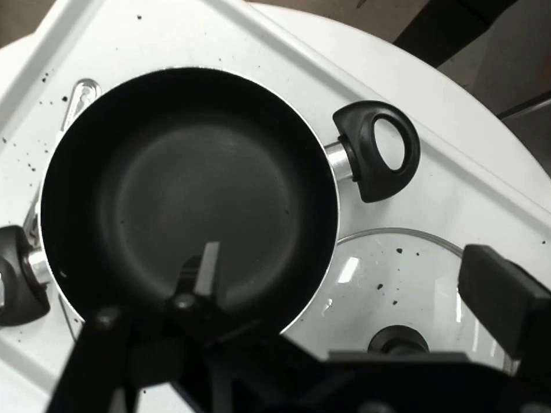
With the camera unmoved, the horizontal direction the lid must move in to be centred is left.
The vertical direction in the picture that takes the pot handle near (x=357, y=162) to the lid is down.
